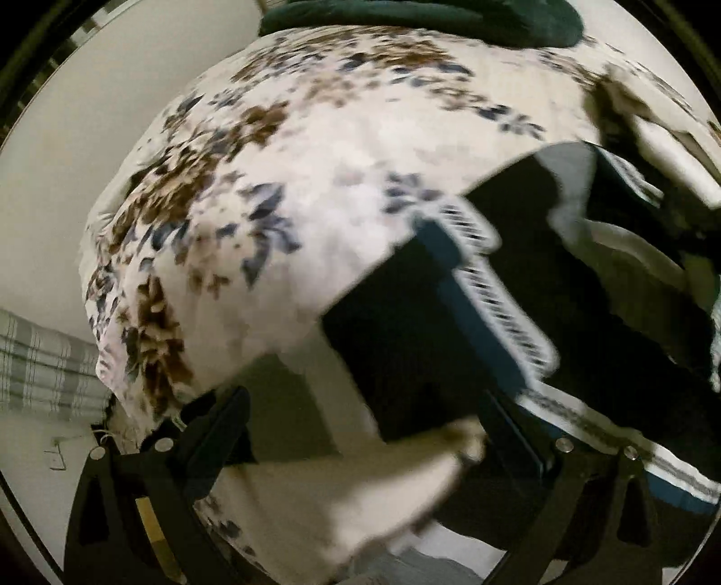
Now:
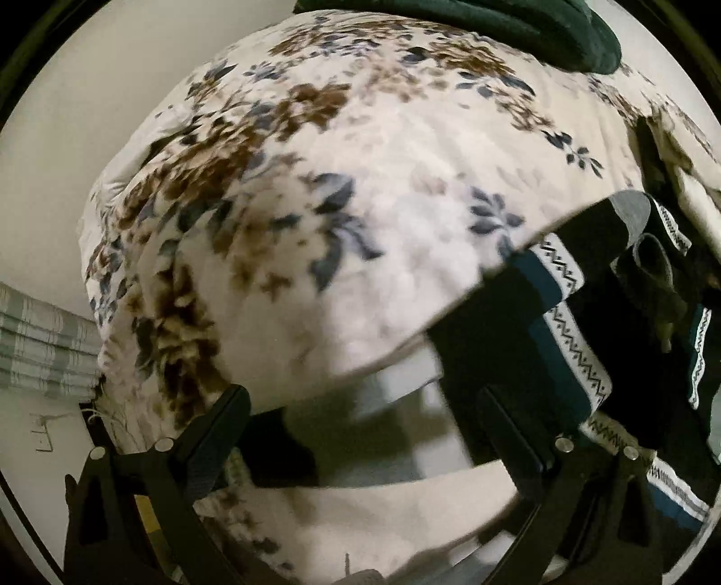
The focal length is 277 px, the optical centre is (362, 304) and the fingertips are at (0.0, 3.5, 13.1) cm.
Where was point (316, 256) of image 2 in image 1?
[248, 255]
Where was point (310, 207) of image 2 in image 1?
[245, 215]
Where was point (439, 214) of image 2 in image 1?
[353, 202]
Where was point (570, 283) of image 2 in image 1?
[477, 241]
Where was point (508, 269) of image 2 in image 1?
[413, 238]
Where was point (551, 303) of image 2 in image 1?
[451, 264]
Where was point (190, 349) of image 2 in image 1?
[162, 348]
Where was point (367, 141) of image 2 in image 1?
[298, 149]
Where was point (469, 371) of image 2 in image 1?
[372, 338]
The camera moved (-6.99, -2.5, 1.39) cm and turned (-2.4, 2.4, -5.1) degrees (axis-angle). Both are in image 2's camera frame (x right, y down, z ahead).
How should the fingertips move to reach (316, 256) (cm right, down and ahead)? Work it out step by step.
In image 1: (248, 255)
Lens distortion: too large to triangulate
Depth by eye ≈ 20.6 cm
Right of the camera ≈ -3.5 cm
Down from the camera ≈ -3.7 cm
Offset = (right, down, depth) − fingertips = (-3.5, -3.7, 20.6) − (0.0, 3.5, 13.1) = (-3.5, -7.2, 7.5) cm
Would closing now pinch that exact spot? no
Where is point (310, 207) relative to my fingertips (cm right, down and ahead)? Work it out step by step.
In image 1: (245, 215)
Lens distortion: too large to triangulate
Depth by eye ≈ 21.8 cm
Right of the camera ≈ -4.4 cm
Down from the camera ≈ -8.1 cm
Offset = (right, down, depth) − fingertips = (-4.4, -8.1, 21.8) − (0.0, 3.5, 13.1) = (-4.4, -11.6, 8.7) cm
Would closing now pinch that exact spot? no
